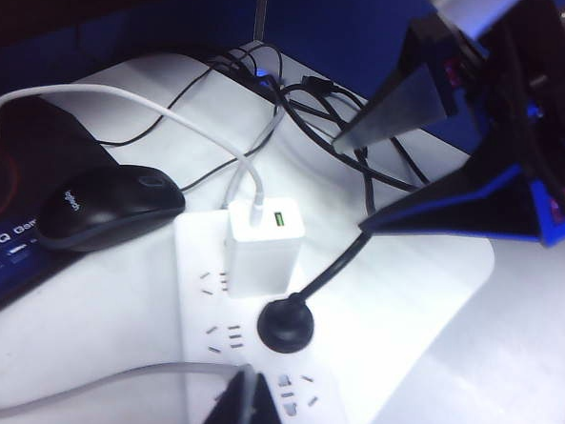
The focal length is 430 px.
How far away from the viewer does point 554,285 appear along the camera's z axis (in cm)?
46.2

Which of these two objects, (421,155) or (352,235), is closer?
(352,235)

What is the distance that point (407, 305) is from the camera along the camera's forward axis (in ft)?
1.156

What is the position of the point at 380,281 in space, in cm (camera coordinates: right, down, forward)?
(8.3, 5.9, 36.4)

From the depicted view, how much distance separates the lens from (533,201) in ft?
0.594

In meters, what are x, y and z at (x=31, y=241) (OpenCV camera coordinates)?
(-0.192, 0.023, 0.337)

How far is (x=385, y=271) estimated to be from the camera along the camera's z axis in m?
0.372

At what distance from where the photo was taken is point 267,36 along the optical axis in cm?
73.3

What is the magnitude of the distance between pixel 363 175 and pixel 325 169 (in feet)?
0.133

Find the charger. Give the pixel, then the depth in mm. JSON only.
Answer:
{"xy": [263, 240], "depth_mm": 259}

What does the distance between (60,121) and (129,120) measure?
2.52 inches

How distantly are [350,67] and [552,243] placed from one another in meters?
0.531

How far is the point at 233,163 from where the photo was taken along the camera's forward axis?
0.441 m

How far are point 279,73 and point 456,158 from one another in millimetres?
289

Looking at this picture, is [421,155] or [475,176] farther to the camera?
[421,155]

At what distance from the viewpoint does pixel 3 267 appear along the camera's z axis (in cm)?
32.0

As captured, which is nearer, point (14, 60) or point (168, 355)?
point (168, 355)

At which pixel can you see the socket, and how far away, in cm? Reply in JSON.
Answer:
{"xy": [193, 264], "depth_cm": 31.9}

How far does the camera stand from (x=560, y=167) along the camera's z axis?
18.2cm
